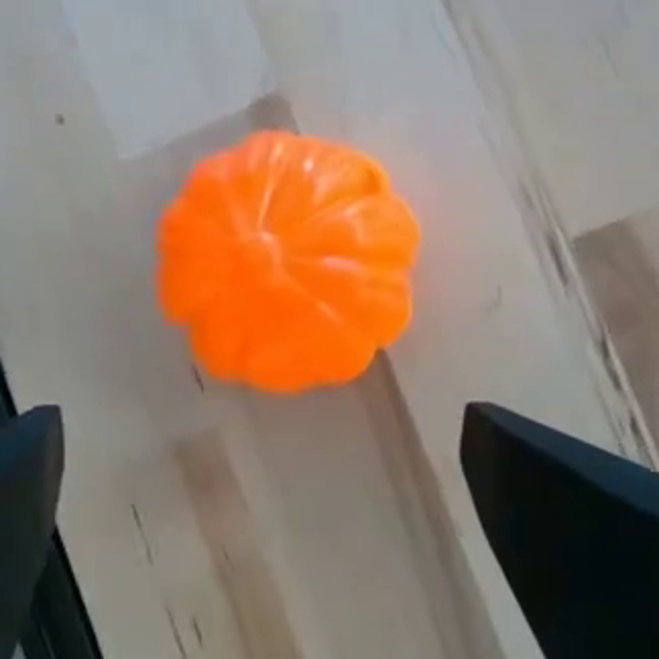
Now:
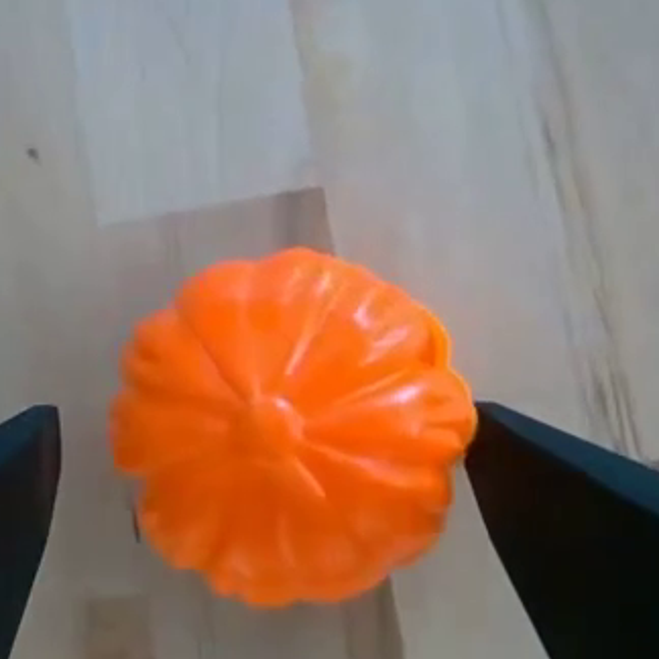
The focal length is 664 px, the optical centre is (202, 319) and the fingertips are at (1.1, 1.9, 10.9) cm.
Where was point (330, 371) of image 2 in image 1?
[293, 206]
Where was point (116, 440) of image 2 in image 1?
[162, 296]
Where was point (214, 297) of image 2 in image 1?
[206, 179]
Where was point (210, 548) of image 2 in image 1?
[238, 356]
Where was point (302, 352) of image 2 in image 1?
[269, 198]
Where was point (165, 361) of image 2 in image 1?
[182, 230]
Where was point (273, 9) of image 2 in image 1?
out of view
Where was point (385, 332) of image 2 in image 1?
[327, 173]
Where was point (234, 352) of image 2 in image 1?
[226, 211]
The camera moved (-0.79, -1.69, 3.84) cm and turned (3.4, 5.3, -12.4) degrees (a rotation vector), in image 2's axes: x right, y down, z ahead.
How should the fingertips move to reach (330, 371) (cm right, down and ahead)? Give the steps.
Same point in image 1: (293, 206)
Lens distortion: small
Corrected for the turn = (293, 206) rotated by (-3.4, -5.3, 12.4) degrees = (249, 262)
Shift in y = 262 - 371 = -109 px
Pixels from centre = 262 - 319 = -57 px
Depth = (focal length * move down - pixels from centre * move ahead) / shift = (664 * (-1.69) - (-57) * 3.84) / (-109) = (-1122.16 - (-218.88)) / (-109) = -903.28 / (-109) = 8.3 cm
Right of the camera = (x - centre x) * depth / focal length = (330 - 202) * 8.3 / 664 = 1.6 cm
Down from the camera = (y - centre y) * depth / focal length = (371 - 319) * 8.3 / 664 = 0.7 cm
Offset = (right, down, depth) - fingertips = (1.6, 0.7, 8.3) - (1.1, 1.9, 10.9) = (0.5, -1.2, -2.6) cm
Would the fingertips close on that exact spot? no
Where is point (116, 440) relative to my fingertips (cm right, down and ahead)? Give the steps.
Same point in image 1: (162, 296)
Lens distortion: small
Corrected for the turn = (162, 296) rotated by (-3.4, -5.3, 12.4) degrees = (102, 320)
Shift in y = 320 - 440 = -120 px
Pixels from centre = 320 - 319 = 1 px
Depth = (focal length * move down - pixels from centre * move ahead) / shift = (664 * (-1.69) - 1 * 3.84) / (-120) = (-1122.16 - 3.84) / (-120) = -1126 / (-120) = 9.4 cm
Right of the camera = (x - centre x) * depth / focal length = (116 - 202) * 9.4 / 664 = -1.2 cm
Down from the camera = (y - centre y) * depth / focal length = (440 - 319) * 9.4 / 664 = 1.7 cm
Offset = (right, down, depth) - fingertips = (-1.2, 1.7, 9.4) - (1.1, 1.9, 10.9) = (-2.3, -0.2, -1.5) cm
Would the fingertips close on that exact spot? maybe
